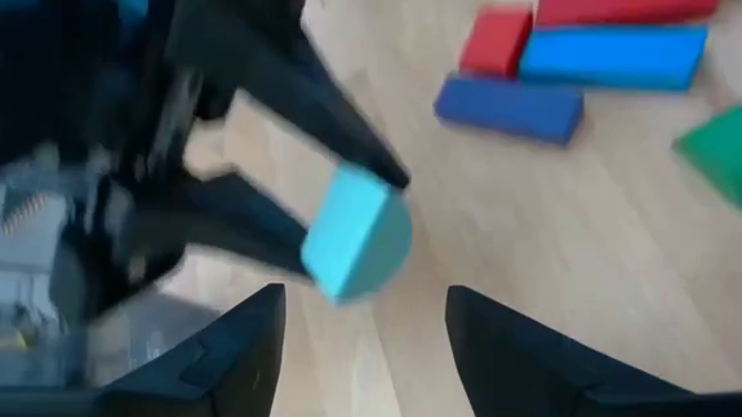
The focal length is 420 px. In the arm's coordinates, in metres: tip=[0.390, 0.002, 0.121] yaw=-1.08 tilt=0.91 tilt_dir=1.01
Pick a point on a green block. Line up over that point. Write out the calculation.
Green block: at (709, 146)
Going straight down, the gripper lands at: (490, 356)
Error right in the image: about 0.104 m
Error up in the image: about 0.073 m
Image right, in the arm's axes = (cos(yaw), sin(yaw)) = (cos(-1.08), sin(-1.08)) = (0.471, -0.882)
Image up, in the arm's axes = (-sin(yaw), cos(yaw)) = (0.882, 0.471)
Move = error right * image right + error up * image up = 0.104 * (0.471, -0.882) + 0.073 * (0.882, 0.471) = (0.113, -0.057) m
Goal = tip + move = (0.390, 0.002) + (0.113, -0.057) = (0.503, -0.055) m
Distance to move = sqrt(0.113^2 + (-0.057)^2) = 0.127 m
Lined up already (within 0.02 m)? 0.127 >= 0.02, so no
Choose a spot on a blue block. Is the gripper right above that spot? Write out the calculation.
Blue block: at (643, 57)
Going straight down, the gripper lands at: (490, 356)
Error right in the image: about 0.094 m
Error up in the image: about 0.125 m
Image right, in the arm's axes = (cos(yaw), sin(yaw)) = (cos(-1.08), sin(-1.08)) = (0.471, -0.882)
Image up, in the arm's axes = (-sin(yaw), cos(yaw)) = (0.882, 0.471)
Move = error right * image right + error up * image up = 0.094 * (0.471, -0.882) + 0.125 * (0.882, 0.471) = (0.155, -0.024) m
Goal = tip + move = (0.390, 0.002) + (0.155, -0.024) = (0.545, -0.022) m
Distance to move = sqrt(0.155^2 + (-0.024)^2) = 0.157 m
Lined up (within 0.02 m)? 0.157 >= 0.02, so no
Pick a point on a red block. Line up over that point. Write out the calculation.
Red block: at (502, 27)
Going straight down, the gripper lands at: (490, 356)
Error right in the image: about 0.040 m
Error up in the image: about 0.170 m
Image right, in the arm's axes = (cos(yaw), sin(yaw)) = (cos(-1.08), sin(-1.08)) = (0.471, -0.882)
Image up, in the arm's axes = (-sin(yaw), cos(yaw)) = (0.882, 0.471)
Move = error right * image right + error up * image up = 0.040 * (0.471, -0.882) + 0.170 * (0.882, 0.471) = (0.169, 0.045) m
Goal = tip + move = (0.390, 0.002) + (0.169, 0.045) = (0.559, 0.047) m
Distance to move = sqrt(0.169^2 + 0.045^2) = 0.175 m
Lined up already (within 0.02 m)? 0.175 >= 0.02, so no
